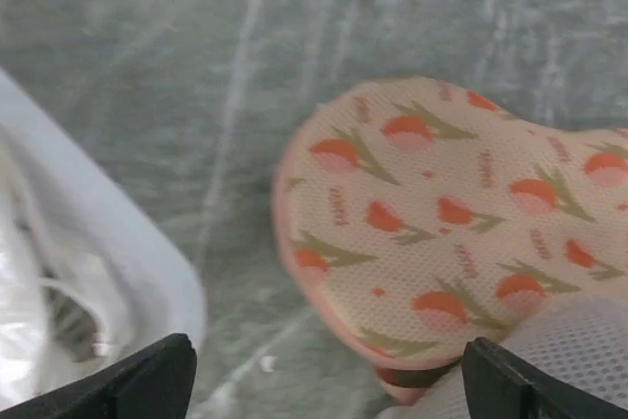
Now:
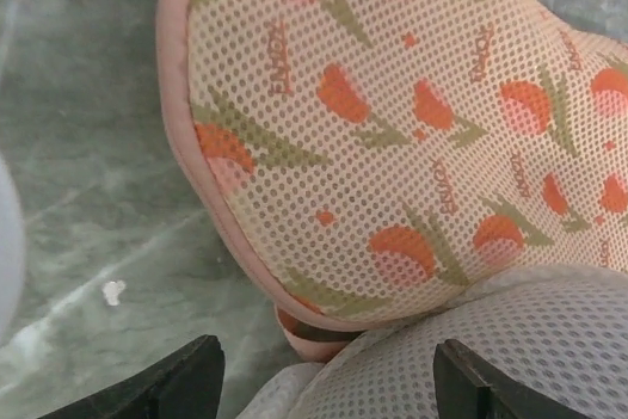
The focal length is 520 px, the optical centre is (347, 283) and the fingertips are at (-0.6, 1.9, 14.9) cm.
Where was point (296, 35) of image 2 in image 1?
[347, 190]
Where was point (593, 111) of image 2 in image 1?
[595, 185]
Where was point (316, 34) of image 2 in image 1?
[361, 186]
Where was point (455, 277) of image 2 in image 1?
[488, 323]
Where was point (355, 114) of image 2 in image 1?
[392, 226]
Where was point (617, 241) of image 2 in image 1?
out of view
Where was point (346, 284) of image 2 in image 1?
[401, 334]
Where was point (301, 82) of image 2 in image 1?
[353, 216]
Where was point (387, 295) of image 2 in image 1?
[433, 339]
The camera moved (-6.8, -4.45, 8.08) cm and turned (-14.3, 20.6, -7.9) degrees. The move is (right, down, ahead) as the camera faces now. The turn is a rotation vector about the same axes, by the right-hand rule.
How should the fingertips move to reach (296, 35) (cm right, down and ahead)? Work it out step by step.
In image 1: (347, 190)
Lens distortion: small
Corrected for the turn = (347, 190) rotated by (14.3, -20.6, 7.9) degrees = (168, 21)
Shift in x = 168 - 296 = -128 px
Pixels from centre = 168 - 347 = -179 px
Depth = (focal length × move right - pixels from centre × move ahead) / shift = (520 × (-6.8) - (-179) × 8.08) / (-128) = (-3536 - (-1446.32)) / (-128) = -2089.68 / (-128) = 16.3 cm
Right of the camera = (x - centre x) × depth / focal length = (296 - 347) × 16.3 / 520 = -1.6 cm
Down from the camera = (y - centre y) × depth / focal length = (35 - 283) × 16.3 / 520 = -7.8 cm
From the fingertips = (right, down, depth) - fingertips = (-1.6, -7.8, 16.3) - (-0.6, 1.9, 14.9) = (-1.0, -9.7, 1.4) cm
Would the fingertips close on that exact spot? no
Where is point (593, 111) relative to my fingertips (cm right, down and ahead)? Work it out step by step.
In image 1: (595, 185)
Lens distortion: small
Corrected for the turn = (595, 185) rotated by (14.3, -20.6, 7.9) degrees = (420, 81)
Shift in x = 420 - 593 = -173 px
Pixels from centre = 420 - 347 = 73 px
Depth = (focal length × move right - pixels from centre × move ahead) / shift = (520 × (-6.8) - 73 × 8.08) / (-173) = (-3536 - 589.84) / (-173) = -4125.84 / (-173) = 23.8 cm
Right of the camera ≈ 11.5 cm
Down from the camera ≈ -8.0 cm
From the fingertips = (right, down, depth) - fingertips = (11.5, -8.0, 23.8) - (-0.6, 1.9, 14.9) = (12.1, -9.9, 8.9) cm
Would the fingertips close on that exact spot? no
